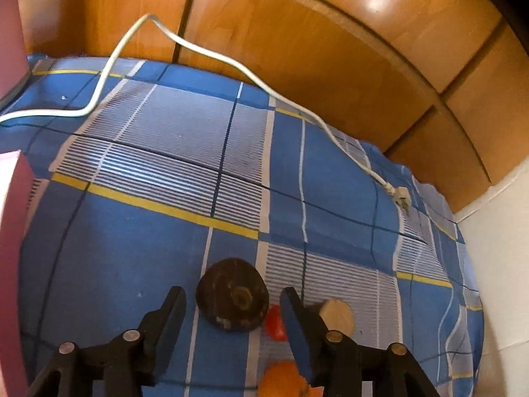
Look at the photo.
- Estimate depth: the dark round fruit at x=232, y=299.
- Approximately 11.9 centimeters.
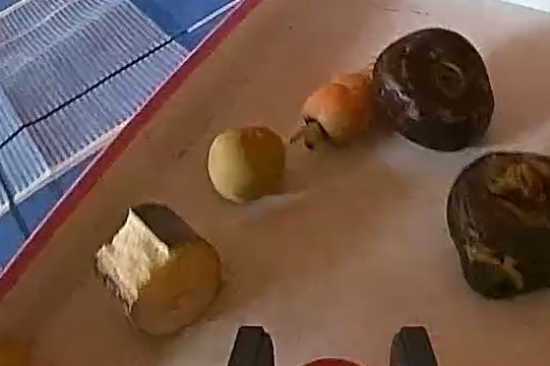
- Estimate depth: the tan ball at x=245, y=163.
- Approximately 19.6 centimeters.
